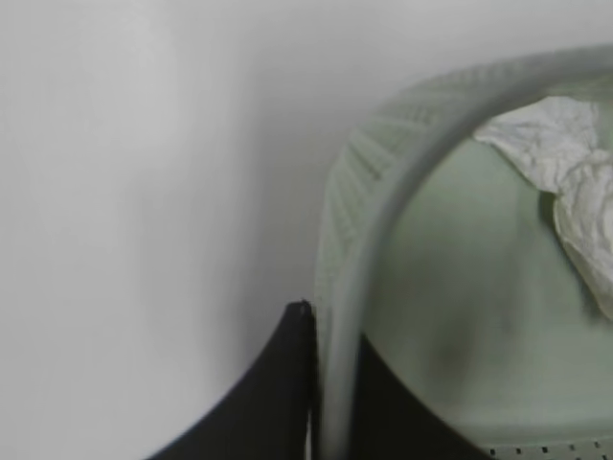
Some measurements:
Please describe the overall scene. A pale green container with a rounded rim stands on a plain, light grey surface, and a crumpled white item lies inside it. Dark gripper parts are visible at the bottom edge of the view. The image is somewhat blurry.
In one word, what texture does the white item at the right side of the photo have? Crumpled
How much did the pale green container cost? The photo does not show what the container cost.
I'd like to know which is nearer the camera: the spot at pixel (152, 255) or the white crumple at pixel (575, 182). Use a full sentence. Comparing how far the spot at pixel (152, 255) and the white crumple at pixel (575, 182) are from the camera, the nearer is the white crumple at pixel (575, 182).
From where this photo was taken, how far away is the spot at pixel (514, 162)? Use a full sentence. The spot at pixel (514, 162) lies at roughly 7.0 in from the camera.
